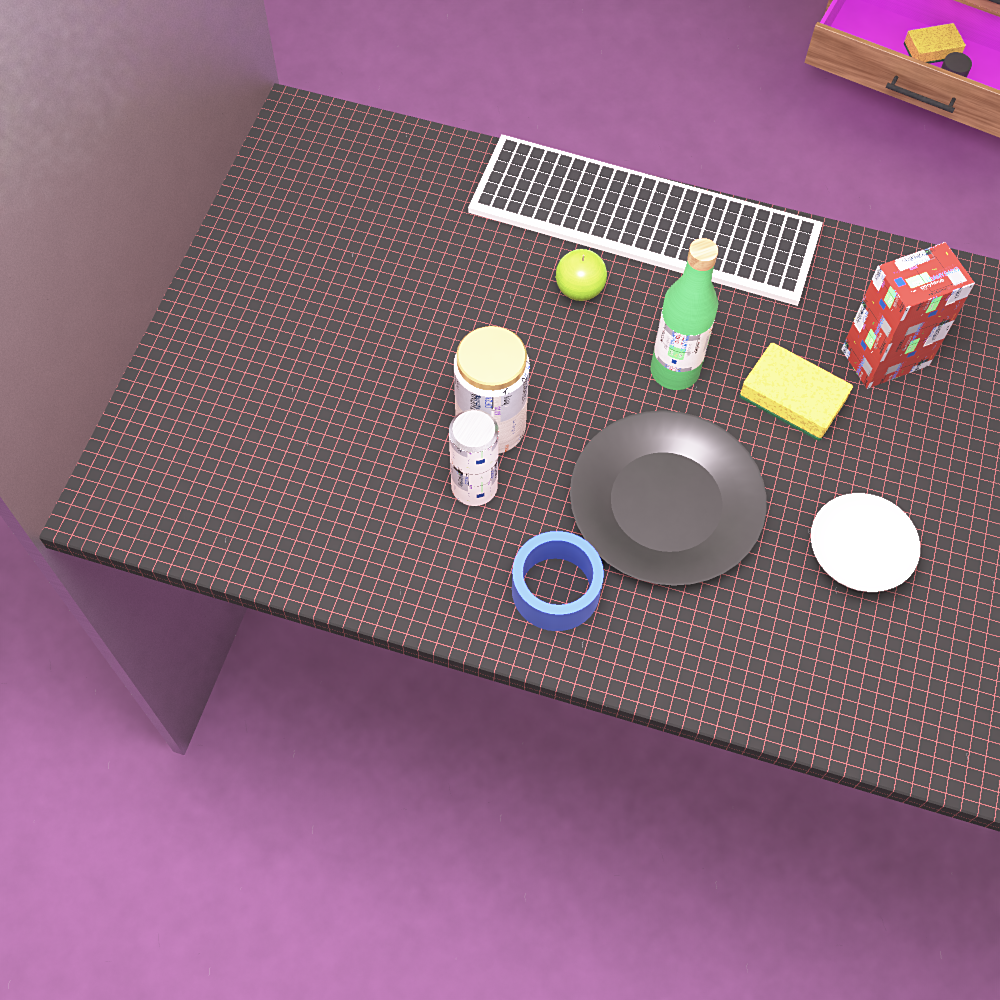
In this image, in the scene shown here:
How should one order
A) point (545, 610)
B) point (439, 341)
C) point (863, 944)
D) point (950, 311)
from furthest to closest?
1. point (863, 944)
2. point (439, 341)
3. point (950, 311)
4. point (545, 610)

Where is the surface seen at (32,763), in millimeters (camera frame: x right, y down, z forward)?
(-784, 442, 2210)

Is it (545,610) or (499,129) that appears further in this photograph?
(499,129)

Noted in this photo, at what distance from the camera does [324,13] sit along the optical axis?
300.9cm

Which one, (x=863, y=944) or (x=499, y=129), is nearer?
(x=863, y=944)

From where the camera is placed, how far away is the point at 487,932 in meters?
2.095

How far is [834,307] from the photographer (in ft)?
5.374

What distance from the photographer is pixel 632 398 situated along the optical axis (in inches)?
61.97

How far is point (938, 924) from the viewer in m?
2.109

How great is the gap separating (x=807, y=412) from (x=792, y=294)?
182 millimetres

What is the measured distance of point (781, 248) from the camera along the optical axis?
1.657 meters

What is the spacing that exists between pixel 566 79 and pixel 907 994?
1.975 m

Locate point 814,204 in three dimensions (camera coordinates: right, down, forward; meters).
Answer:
(0.662, -0.622, 2.774)

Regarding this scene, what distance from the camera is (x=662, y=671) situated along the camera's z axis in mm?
1418

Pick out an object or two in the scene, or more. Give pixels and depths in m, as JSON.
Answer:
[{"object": "bottle", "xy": [686, 320], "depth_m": 1.455}, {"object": "sponge", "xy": [795, 391], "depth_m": 1.542}]

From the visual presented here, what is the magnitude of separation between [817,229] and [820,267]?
0.167 ft

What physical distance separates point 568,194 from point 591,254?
13.2 cm

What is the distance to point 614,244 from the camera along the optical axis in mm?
1661
